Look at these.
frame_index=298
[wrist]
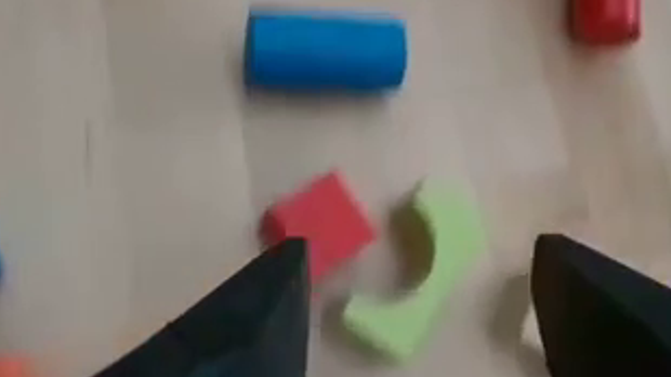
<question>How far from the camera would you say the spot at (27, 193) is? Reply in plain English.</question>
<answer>It's about 26.3cm away.</answer>
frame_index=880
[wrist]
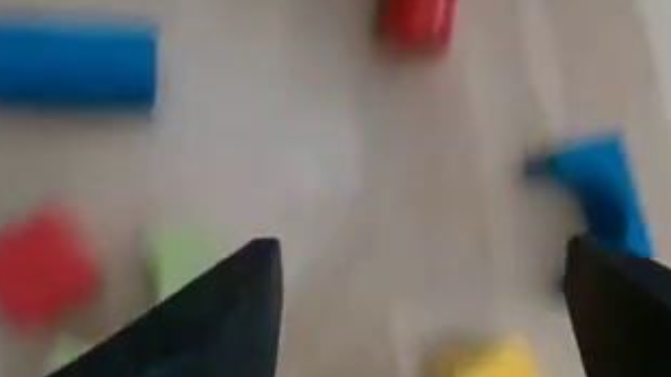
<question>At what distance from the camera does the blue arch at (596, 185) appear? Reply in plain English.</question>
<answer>27.3cm, roughly.</answer>
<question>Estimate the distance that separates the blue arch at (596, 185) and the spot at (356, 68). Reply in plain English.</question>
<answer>Close to 10.8cm.</answer>
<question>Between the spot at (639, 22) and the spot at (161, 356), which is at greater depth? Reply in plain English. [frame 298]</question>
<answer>The spot at (639, 22), by depth.</answer>
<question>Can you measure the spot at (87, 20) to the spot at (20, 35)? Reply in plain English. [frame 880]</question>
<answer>Just about 3.7cm.</answer>
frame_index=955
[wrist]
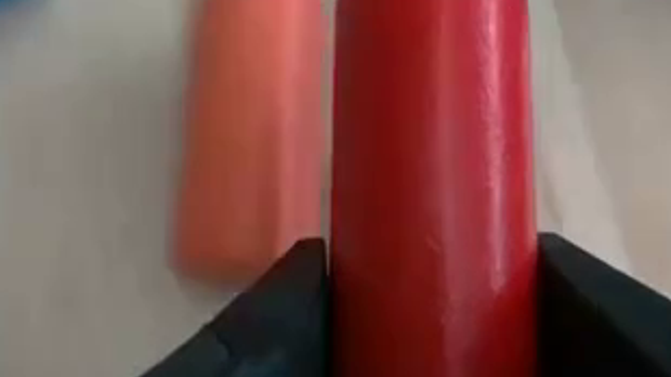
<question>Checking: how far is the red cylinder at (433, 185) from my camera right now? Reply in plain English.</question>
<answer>Estimated at 8.9cm.</answer>
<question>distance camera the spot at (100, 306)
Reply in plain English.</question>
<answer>15.5cm from the camera.</answer>
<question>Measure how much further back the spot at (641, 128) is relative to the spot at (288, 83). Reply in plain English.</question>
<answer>The gap is 3.3cm.</answer>
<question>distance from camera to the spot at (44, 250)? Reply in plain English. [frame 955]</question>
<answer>The spot at (44, 250) sits about 15.7cm away.</answer>
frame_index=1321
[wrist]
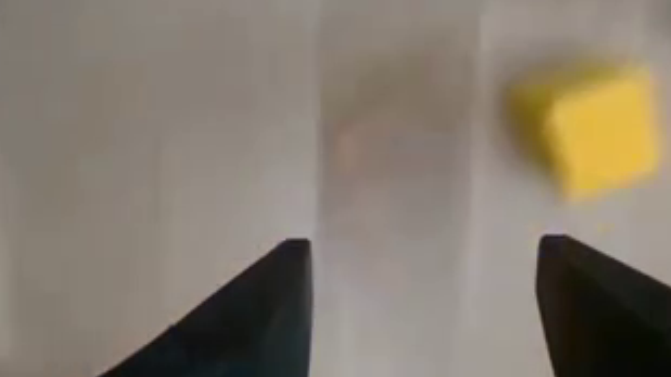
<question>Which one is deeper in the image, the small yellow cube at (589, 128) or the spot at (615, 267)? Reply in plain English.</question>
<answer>The small yellow cube at (589, 128) is the more distant one.</answer>
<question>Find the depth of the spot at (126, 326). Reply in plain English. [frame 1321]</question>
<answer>The camera is 22.3cm from the spot at (126, 326).</answer>
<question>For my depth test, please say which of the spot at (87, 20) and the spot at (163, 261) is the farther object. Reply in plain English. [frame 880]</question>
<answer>The spot at (87, 20) is deeper.</answer>
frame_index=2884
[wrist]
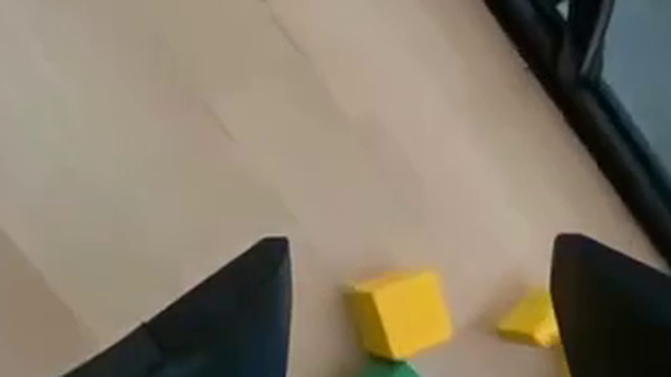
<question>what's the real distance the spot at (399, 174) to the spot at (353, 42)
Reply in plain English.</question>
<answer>They're about 6.6cm apart.</answer>
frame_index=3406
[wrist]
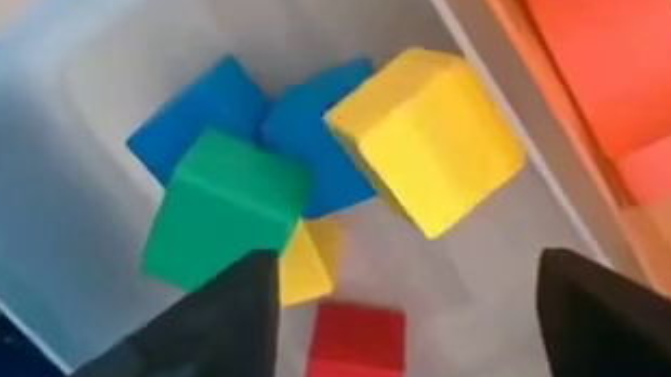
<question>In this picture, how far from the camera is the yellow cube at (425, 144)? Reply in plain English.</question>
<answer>That's 14.8cm.</answer>
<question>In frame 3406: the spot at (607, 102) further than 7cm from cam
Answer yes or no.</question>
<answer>Yes.</answer>
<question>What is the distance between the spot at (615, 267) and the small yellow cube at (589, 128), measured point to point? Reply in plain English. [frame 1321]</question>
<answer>Just about 10.8cm.</answer>
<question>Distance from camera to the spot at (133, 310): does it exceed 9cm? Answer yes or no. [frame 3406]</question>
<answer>Yes.</answer>
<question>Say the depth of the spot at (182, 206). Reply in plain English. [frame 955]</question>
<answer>Maybe 14.0cm.</answer>
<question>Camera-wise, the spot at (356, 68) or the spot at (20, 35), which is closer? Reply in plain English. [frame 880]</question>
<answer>Should be the spot at (20, 35).</answer>
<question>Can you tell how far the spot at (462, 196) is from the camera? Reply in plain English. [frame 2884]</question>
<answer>Looks like 34.4cm.</answer>
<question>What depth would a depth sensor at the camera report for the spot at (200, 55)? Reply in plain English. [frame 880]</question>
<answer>Looks like 27.9cm.</answer>
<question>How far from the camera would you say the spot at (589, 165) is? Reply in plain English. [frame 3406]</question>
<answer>Around 14.0cm.</answer>
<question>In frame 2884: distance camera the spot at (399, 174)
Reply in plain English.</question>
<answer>Around 33.3cm.</answer>
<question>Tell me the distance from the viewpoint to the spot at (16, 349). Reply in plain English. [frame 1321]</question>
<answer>22.1cm or so.</answer>
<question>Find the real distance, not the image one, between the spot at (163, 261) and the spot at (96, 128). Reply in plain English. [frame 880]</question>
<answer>Somewhere around 6.6cm.</answer>
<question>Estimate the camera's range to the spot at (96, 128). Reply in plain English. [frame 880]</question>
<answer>About 26.8cm.</answer>
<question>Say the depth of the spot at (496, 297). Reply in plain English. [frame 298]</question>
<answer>It's roughly 28.8cm from the lens.</answer>
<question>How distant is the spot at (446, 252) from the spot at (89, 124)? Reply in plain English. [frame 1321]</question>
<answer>It's about 11.8cm.</answer>
